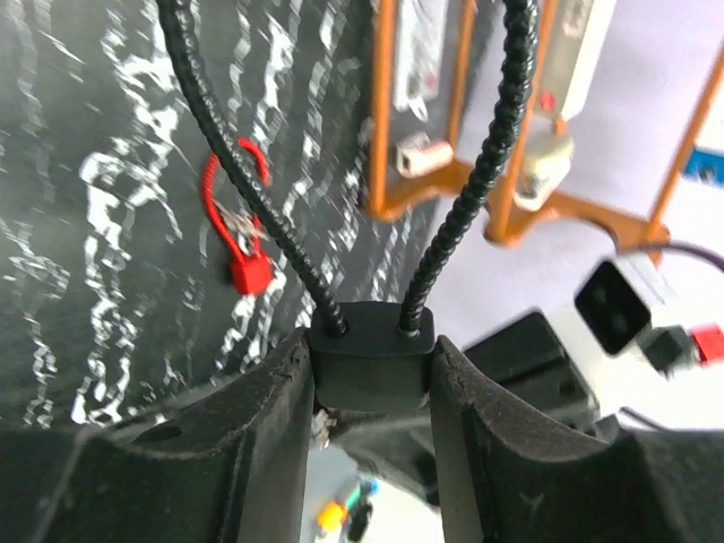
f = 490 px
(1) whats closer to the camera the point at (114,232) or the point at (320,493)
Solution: the point at (114,232)
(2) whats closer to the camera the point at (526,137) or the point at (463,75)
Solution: the point at (526,137)
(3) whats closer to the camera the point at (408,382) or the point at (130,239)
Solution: the point at (408,382)
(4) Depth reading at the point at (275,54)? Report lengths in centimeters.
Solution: 38.7 cm
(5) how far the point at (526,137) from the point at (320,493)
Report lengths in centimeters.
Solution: 65.5 cm
